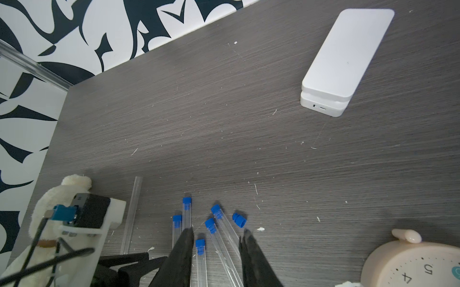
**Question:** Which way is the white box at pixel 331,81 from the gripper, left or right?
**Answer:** Right.

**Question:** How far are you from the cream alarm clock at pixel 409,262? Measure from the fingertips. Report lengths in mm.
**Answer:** 205 mm.

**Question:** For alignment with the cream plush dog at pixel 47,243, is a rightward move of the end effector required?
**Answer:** Nope.

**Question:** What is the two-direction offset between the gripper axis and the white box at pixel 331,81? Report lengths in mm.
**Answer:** Right 151 mm / up 62 mm.

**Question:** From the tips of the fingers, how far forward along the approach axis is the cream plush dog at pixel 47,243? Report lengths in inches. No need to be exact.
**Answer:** 5 in.

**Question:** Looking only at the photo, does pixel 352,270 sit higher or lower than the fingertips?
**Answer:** Lower.

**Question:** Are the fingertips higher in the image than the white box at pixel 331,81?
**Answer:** Nope.

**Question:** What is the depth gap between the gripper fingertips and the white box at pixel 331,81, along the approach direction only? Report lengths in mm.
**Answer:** 177 mm.

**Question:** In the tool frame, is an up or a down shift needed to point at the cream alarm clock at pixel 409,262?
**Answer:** Down.

